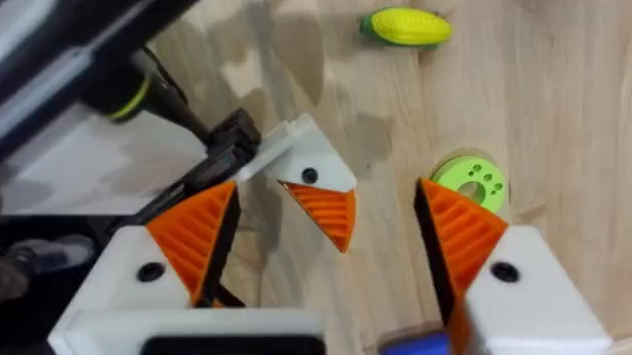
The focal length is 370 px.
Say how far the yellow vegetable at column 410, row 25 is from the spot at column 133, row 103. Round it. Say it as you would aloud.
thirty centimetres

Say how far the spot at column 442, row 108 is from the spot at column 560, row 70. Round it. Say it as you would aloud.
fourteen centimetres

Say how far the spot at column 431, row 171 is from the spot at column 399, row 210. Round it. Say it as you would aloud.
six centimetres

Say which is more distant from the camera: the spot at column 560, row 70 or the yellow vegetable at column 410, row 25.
the spot at column 560, row 70

